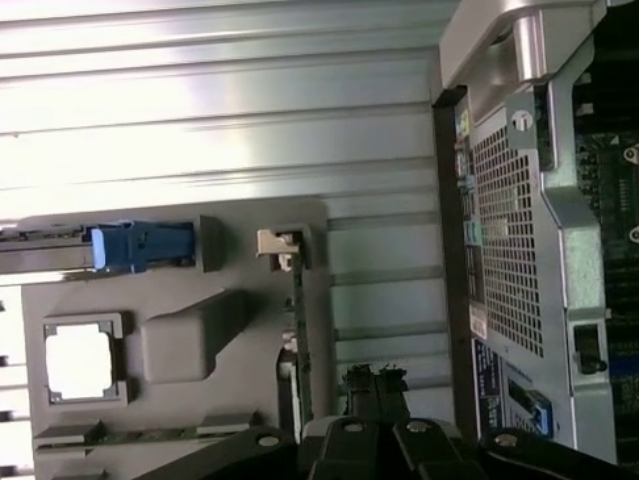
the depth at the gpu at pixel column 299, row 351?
29.3 cm
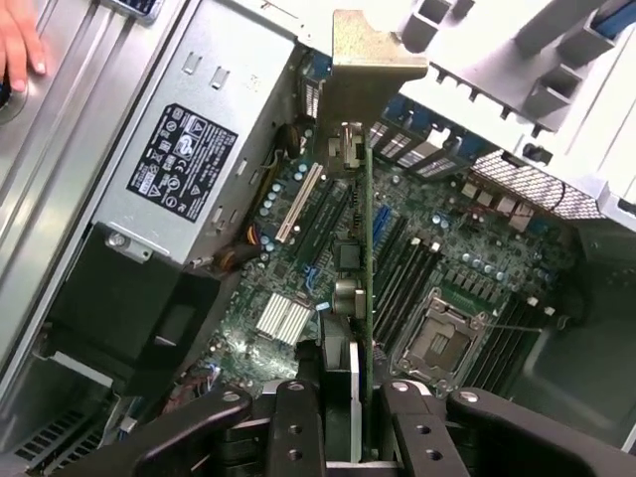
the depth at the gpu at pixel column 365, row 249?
12.7 cm
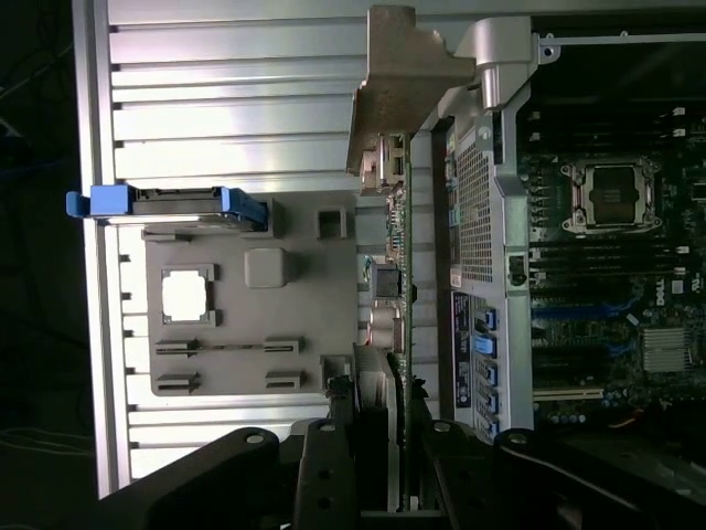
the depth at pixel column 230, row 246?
44.7 cm
